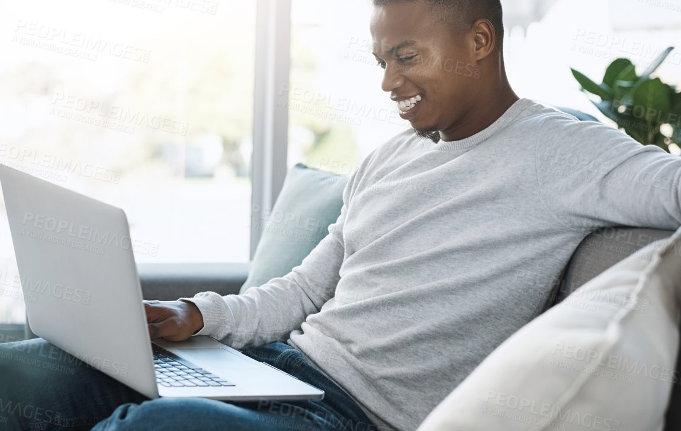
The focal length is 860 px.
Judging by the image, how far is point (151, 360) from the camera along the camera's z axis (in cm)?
110

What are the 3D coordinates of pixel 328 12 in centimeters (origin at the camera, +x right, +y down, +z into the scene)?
(-4, -71, 302)

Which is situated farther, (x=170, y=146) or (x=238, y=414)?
(x=170, y=146)

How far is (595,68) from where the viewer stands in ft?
10.3

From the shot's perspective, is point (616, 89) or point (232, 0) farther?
point (232, 0)

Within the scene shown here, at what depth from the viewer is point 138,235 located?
9.87 feet

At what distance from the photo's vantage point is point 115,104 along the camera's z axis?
292 cm

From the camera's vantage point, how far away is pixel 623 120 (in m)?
2.36

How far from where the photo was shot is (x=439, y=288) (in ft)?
4.35

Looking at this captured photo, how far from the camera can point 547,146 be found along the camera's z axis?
134cm

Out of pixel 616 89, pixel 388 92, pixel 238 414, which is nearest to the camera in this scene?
pixel 238 414

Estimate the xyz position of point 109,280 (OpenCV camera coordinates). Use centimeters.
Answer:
(-30, 8, 112)

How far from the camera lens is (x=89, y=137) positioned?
2.91 metres

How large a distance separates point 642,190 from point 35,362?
937 millimetres

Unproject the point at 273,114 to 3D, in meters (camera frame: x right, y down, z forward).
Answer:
(-0.23, -0.35, 3.02)

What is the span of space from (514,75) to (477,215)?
1911 mm

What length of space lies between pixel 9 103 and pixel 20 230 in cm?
165

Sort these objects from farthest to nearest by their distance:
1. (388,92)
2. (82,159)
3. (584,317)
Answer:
(82,159), (388,92), (584,317)

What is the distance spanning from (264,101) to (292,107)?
108 millimetres

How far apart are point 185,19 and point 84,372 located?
187cm

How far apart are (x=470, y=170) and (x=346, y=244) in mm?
288

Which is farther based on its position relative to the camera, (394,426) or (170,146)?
(170,146)

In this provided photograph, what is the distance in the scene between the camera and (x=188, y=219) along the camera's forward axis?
120 inches
